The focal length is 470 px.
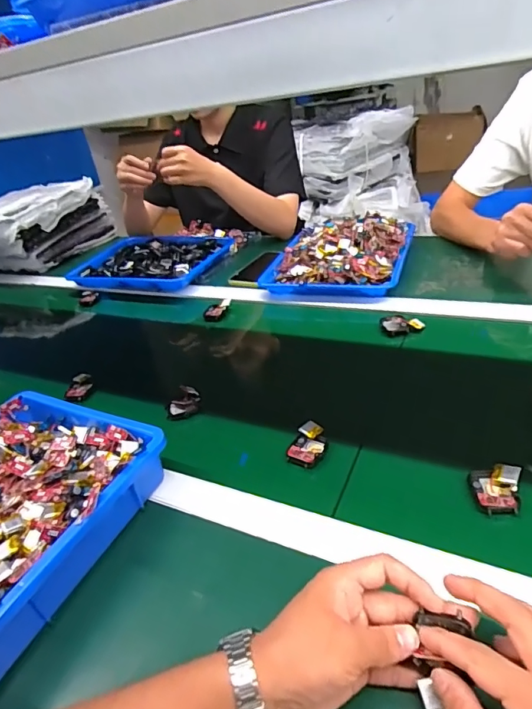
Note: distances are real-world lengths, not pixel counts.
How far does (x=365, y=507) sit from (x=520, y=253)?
47.5cm

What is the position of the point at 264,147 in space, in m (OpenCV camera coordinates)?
(-0.004, -0.473, 1.055)

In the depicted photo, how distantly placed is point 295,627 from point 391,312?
1.665 feet

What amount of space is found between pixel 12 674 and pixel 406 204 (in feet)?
4.996

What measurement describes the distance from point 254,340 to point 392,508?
0.911 metres

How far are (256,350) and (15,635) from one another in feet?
3.361

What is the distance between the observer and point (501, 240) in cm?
71.3

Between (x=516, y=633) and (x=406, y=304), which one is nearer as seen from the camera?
(x=516, y=633)

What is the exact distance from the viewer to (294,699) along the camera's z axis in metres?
0.294

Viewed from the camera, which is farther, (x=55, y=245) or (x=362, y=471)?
(x=55, y=245)

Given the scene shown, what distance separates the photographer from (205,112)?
1.105 metres

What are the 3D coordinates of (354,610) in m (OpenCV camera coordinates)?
(0.060, 0.173, 0.330)

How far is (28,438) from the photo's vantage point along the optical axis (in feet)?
1.724

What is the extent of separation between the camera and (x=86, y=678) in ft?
1.311

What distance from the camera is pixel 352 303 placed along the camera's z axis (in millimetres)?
779

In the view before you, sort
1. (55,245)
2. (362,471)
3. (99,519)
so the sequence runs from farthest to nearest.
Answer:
(55,245), (362,471), (99,519)

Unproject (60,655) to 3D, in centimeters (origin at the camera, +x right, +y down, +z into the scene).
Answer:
(-17.2, 25.1, 39.9)

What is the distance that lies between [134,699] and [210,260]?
2.548ft

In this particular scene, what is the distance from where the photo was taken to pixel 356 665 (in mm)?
296

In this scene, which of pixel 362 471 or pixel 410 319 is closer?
pixel 362 471

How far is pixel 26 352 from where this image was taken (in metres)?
1.496

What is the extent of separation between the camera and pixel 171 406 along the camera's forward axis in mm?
615

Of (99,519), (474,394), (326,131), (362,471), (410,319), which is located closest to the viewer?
(99,519)
